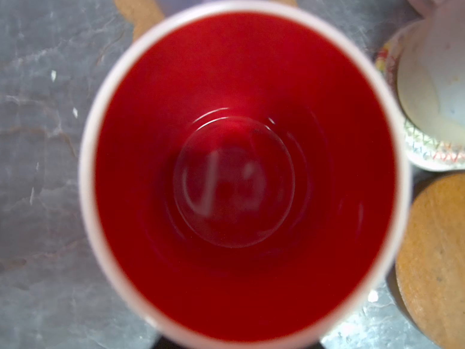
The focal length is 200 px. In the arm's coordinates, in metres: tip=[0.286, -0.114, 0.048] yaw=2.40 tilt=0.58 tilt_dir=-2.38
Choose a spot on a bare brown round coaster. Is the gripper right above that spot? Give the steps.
Bare brown round coaster: pixel (462, 258)
Where the gripper would land: (233, 259)
Error right in the picture ≈ 0.147 m
Error up in the picture ≈ -0.001 m
Picture right, in the arm's axes = (cos(yaw), sin(yaw)) = (cos(2.40), sin(2.40)) = (-0.737, 0.675)
Picture up, in the arm's axes = (-sin(yaw), cos(yaw)) = (-0.675, -0.737)
Move = error right × picture right + error up × picture up = 0.147 × (-0.737, 0.675) + (-0.001) × (-0.675, -0.737) = (-0.108, 0.100) m
Target = tip + move = (0.286, -0.114) + (-0.108, 0.100) = (0.178, -0.014) m
Distance to move = √((-0.108)² + 0.100²) = 0.147 m
Lined up (within 0.02 m)? 0.147 ≥ 0.02, so no
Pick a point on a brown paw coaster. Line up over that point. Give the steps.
Brown paw coaster: pixel (136, 4)
Where the gripper would land: (233, 259)
Error right in the picture ≈ -0.067 m
Error up in the picture ≈ 0.161 m
Picture right, in the arm's axes = (cos(yaw), sin(yaw)) = (cos(2.40), sin(2.40)) = (-0.737, 0.675)
Picture up, in the arm's axes = (-sin(yaw), cos(yaw)) = (-0.675, -0.737)
Move = error right × picture right + error up × picture up = -0.067 × (-0.737, 0.675) + 0.161 × (-0.675, -0.737) = (-0.059, -0.164) m
Target = tip + move = (0.286, -0.114) + (-0.059, -0.164) = (0.227, -0.278) m
Distance to move = √((-0.059)² + (-0.164)²) = 0.174 m
Lined up before the move (within 0.02 m)? 0.174 ≥ 0.02, so no
